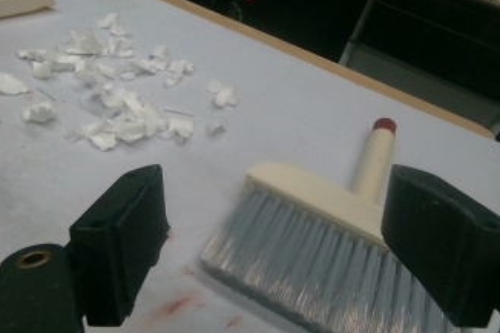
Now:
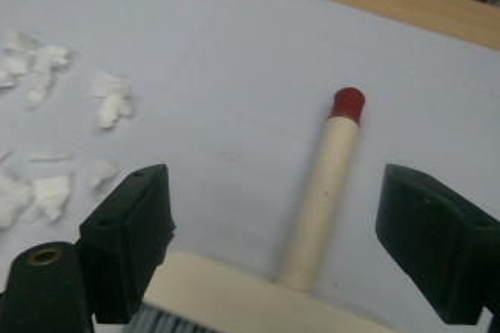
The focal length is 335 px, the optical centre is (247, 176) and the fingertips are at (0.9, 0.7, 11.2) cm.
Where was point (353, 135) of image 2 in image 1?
[392, 139]
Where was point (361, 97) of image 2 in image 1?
[394, 124]
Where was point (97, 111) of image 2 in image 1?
[212, 97]
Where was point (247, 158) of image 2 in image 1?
[316, 144]
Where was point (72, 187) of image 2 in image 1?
[194, 130]
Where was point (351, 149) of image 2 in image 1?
[391, 146]
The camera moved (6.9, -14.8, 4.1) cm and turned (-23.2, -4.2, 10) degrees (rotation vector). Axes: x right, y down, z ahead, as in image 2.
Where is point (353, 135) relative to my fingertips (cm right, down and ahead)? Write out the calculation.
Same point in image 1: (392, 139)
Lens distortion: small
With the camera's turn undone = (392, 139) rotated by (23.2, 4.2, -10) degrees = (425, -52)
Disparity in y = -52 - 135 = -187 px
Pixels from centre = -52 - 176 = -228 px
Depth = (focal length * move down - pixels from centre * move ahead) / disparity = (335 * (-14.8) - (-228) * 4.1) / (-187) = (-4958 - (-934.8)) / (-187) = -4023.2 / (-187) = 21.5 cm
Right of the camera = (x - centre x) * depth / focal length = (353 - 247) * 21.5 / 335 = 6.8 cm
Down from the camera = (y - centre y) * depth / focal length = (135 - 176) * 21.5 / 335 = -2.6 cm
From the fingertips = (right, down, depth) - fingertips = (6.8, -2.6, 21.5) - (0.9, 0.7, 11.2) = (5.9, -3.3, 10.3) cm
Would the fingertips close on that exact spot? no
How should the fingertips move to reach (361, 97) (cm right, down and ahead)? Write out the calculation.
Same point in image 1: (394, 124)
Lens distortion: small
With the camera's turn undone = (394, 124) rotated by (23.2, 4.2, -10) degrees = (428, -74)
Disparity in y = -74 - 97 = -171 px
Pixels from centre = -74 - 176 = -250 px
Depth = (focal length * move down - pixels from centre * move ahead) / disparity = (335 * (-14.8) - (-250) * 4.1) / (-171) = (-4958 - (-1025)) / (-171) = -3933 / (-171) = 23.0 cm
Right of the camera = (x - centre x) * depth / focal length = (361 - 247) * 23.0 / 335 = 7.8 cm
Down from the camera = (y - centre y) * depth / focal length = (97 - 176) * 23.0 / 335 = -5.4 cm
From the fingertips = (right, down, depth) - fingertips = (7.8, -5.4, 23.0) - (0.9, 0.7, 11.2) = (6.9, -6.1, 11.8) cm
Would the fingertips close on that exact spot? no
